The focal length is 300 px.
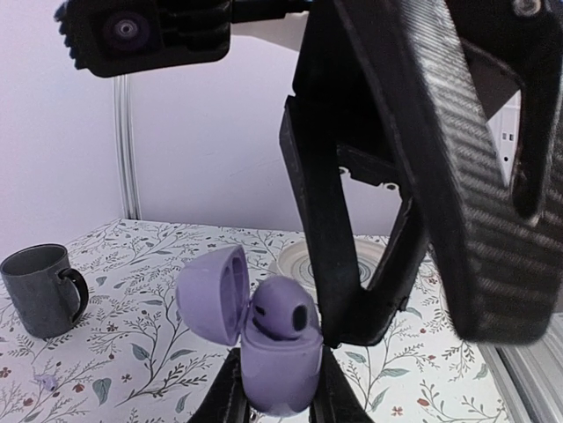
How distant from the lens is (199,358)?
26.1cm

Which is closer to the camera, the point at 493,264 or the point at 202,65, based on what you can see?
the point at 493,264

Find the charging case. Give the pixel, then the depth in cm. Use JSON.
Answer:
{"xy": [274, 348], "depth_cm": 6.0}

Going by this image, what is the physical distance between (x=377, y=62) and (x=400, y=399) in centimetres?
26.2

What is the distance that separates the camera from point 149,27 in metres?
0.073

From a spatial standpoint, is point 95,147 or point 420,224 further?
point 95,147

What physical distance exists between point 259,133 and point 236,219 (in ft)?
0.662

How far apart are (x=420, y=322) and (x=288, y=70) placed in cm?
50.8

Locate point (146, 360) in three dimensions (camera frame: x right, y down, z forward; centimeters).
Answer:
(-13.0, 15.0, 24.9)

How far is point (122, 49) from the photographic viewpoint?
0.078 m

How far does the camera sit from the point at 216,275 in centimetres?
6.6

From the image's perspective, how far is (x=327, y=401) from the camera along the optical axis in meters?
0.062

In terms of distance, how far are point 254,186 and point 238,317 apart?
1.914 ft

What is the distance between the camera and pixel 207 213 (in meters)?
0.690

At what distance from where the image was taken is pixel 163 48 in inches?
3.18

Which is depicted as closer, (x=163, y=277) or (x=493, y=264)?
(x=493, y=264)

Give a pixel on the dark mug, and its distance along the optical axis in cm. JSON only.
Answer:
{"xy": [40, 289], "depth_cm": 23.6}

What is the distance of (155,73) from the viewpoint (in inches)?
24.62

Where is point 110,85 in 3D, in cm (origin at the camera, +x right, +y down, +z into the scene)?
(-41.4, -29.8, 61.6)
